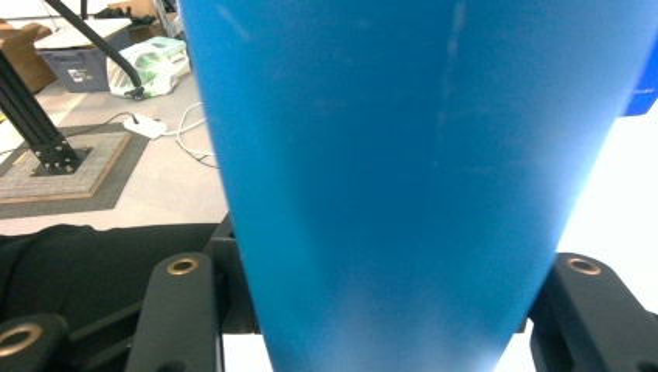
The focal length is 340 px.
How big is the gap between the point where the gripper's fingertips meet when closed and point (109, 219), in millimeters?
1721

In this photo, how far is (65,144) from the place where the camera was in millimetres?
1809

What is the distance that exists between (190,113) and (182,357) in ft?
7.866

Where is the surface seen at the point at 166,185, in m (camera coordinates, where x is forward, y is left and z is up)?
(1.645, 0.791, 0.002)

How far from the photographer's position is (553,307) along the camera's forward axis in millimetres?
69

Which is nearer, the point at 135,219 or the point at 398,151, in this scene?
the point at 398,151

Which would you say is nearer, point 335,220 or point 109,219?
point 335,220

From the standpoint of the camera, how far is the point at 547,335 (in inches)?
2.81

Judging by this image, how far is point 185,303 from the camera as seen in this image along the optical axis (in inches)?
2.53

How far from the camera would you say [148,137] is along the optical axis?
2.041 metres

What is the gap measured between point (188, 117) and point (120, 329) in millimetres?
2333

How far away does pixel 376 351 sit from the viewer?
0.065m

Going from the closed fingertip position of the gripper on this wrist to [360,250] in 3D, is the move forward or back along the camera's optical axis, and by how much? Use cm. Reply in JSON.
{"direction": "back", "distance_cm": 6.2}

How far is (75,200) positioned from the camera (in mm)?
1650

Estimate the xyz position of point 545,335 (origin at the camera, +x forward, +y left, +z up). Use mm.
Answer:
(72, -47, -32)

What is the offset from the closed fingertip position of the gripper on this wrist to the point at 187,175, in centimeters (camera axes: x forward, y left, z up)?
(157.3, 71.7, 5.5)

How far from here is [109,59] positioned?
2.476m

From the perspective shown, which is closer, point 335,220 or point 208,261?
point 335,220

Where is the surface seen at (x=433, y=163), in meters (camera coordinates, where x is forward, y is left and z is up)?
(0.042, -0.013, 0.003)

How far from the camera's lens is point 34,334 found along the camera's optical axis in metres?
0.057

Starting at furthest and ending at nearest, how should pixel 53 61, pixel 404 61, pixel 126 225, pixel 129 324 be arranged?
pixel 53 61 → pixel 126 225 → pixel 129 324 → pixel 404 61

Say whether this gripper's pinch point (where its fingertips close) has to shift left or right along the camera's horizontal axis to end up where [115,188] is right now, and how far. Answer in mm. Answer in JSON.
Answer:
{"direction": "left", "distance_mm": 1073}

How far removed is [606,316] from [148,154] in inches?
83.55

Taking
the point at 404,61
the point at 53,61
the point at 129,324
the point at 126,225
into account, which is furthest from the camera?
the point at 53,61

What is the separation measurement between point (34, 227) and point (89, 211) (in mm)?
244
